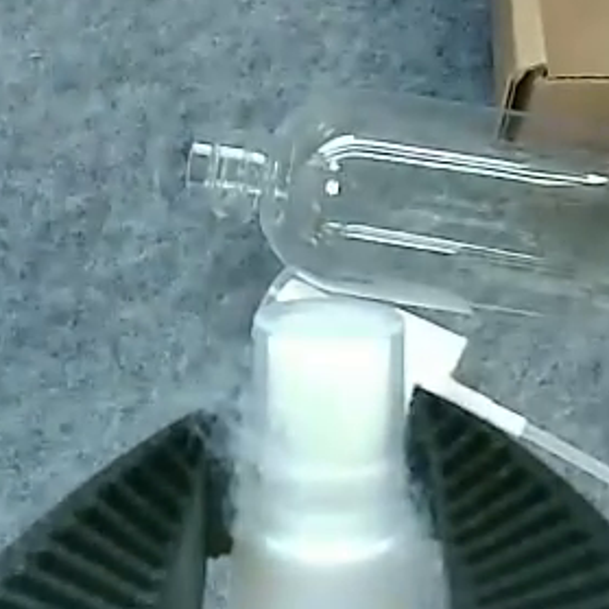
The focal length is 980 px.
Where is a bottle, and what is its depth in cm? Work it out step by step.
Location: (387, 197)
Opposite edges: (469, 310), (496, 115)
Apparent span = √((496 − 469)² + (310 − 115)²) = 197 px
Actual span ≈ 4.4 cm
Depth = focal length × actual span / apparent span = 980 × 4.4 / 197 = 21.9 cm
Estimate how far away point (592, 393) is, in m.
0.207
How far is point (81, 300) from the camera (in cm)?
22.1
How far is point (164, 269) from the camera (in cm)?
22.0
